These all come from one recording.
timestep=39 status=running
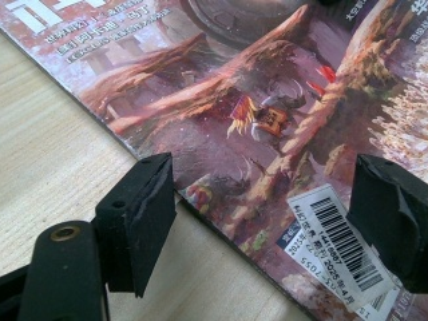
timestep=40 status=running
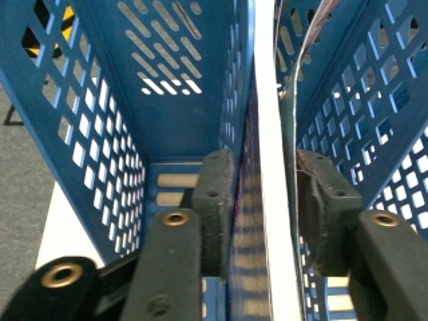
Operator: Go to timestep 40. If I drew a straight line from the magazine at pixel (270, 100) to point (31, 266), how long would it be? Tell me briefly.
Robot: About 105.6 cm apart.
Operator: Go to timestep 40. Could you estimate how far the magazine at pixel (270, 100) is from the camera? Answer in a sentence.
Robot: That's 7.5 cm.
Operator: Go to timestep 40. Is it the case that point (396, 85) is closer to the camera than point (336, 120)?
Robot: Yes
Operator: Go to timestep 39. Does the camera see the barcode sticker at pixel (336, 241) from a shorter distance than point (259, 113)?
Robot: Yes
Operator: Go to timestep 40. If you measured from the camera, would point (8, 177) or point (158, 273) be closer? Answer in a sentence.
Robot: Pretty sure it's point (158, 273).
